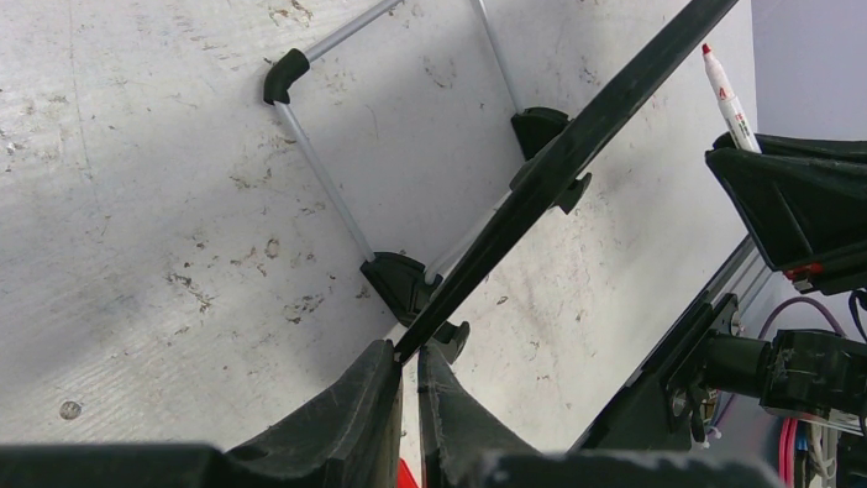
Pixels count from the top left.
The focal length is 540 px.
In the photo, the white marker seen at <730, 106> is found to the right of the gripper.
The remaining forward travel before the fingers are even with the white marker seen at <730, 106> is 18.7 cm.
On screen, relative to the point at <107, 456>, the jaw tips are higher.
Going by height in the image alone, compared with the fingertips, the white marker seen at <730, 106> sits higher.
